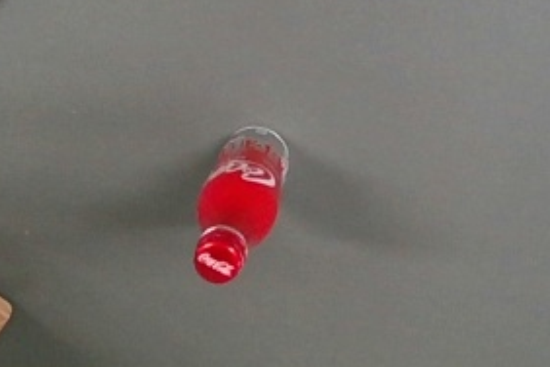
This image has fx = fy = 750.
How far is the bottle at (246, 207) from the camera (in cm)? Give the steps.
Real span ~ 5.2 cm
Edge pixels: (201, 192), (276, 217)
Apparent span = sqrt((276 - 201)**2 + (217 - 192)**2) = 79 px
Depth = focal length * real span / apparent span = 750 * 5.2 / 79 = 49.4 cm
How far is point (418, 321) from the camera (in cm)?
64.1
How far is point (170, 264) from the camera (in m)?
0.628
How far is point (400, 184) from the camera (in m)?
0.605
